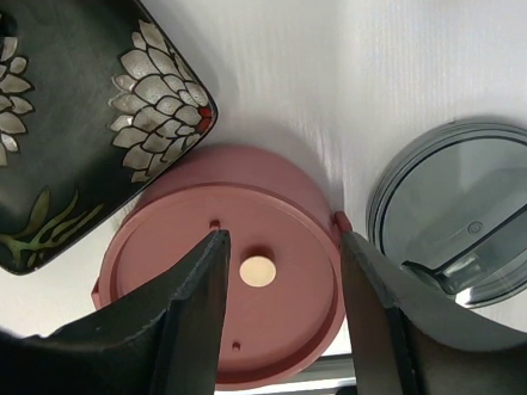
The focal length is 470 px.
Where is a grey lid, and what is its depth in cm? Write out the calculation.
Location: (473, 207)
Endpoints: (433, 278), (523, 130)
Span in pixels = √((523 − 433)² + (278 − 130)²) = 173 px
Actual span ≈ 11.2 cm
Depth = focal length × actual span ÷ span in pixels = 470 × 11.2 ÷ 173 = 30.4 cm
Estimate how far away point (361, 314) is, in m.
0.112
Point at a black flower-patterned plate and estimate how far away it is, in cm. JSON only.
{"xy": [25, 159], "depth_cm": 30.1}
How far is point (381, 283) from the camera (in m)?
0.101
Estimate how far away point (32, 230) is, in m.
0.314
